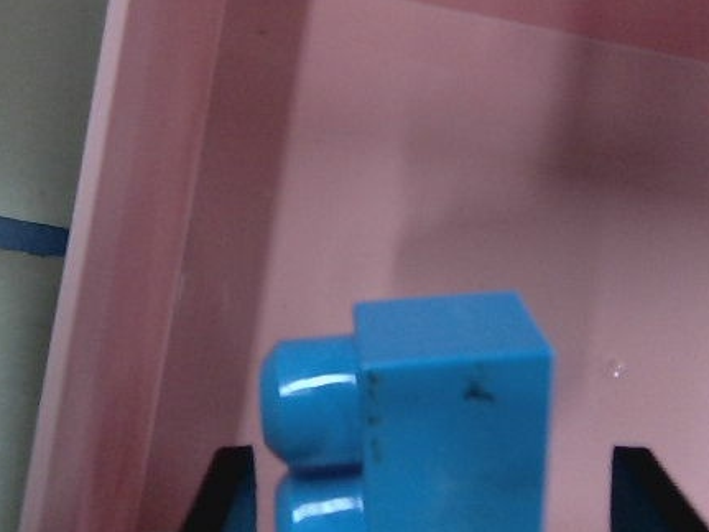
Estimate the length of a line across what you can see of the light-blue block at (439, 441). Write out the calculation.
True size ≈ 6.1 cm
Opposite edges: (267, 441), (545, 441)
Size in pixels = 545 - 267 = 278 px
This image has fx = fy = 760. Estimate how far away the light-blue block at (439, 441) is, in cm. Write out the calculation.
Distance from the camera = focal length × true size / size in pixels = 760 × 6.1 / 278 = 16.7 cm
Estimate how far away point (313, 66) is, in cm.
25.5
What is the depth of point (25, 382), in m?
0.25
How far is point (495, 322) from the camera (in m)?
0.18
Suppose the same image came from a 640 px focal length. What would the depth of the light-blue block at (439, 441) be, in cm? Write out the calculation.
Distance from the camera = focal length × true size / size in pixels = 640 × 6.1 / 278 = 14.0 cm
